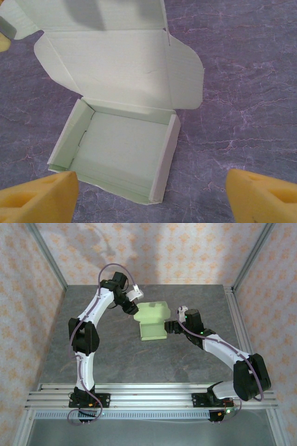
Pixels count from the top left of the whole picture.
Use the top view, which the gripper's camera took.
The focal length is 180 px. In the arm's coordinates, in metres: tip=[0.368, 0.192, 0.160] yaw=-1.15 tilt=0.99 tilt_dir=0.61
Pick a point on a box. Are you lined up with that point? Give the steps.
Box: pixel (120, 144)
Where the gripper would land if lowered straight down: (183, 197)
Gap right in the picture ≈ -0.083 m
Gap up in the picture ≈ 0.071 m
Picture right, in the arm's axes = (cos(yaw), sin(yaw)) = (cos(-1.15), sin(-1.15)) = (0.408, -0.913)
Picture up, in the arm's axes = (-sin(yaw), cos(yaw)) = (0.913, 0.408)
Move = gap right × picture right + gap up × picture up = -0.083 × (0.408, -0.913) + 0.071 × (0.913, 0.408) = (0.031, 0.105) m
New position = tip + move = (0.368, 0.192) + (0.031, 0.105) = (0.399, 0.297) m
Length of the move = √(0.031² + 0.105²) = 0.109 m
Lined up (within 0.02 m)? 0.109 ≥ 0.02, so no
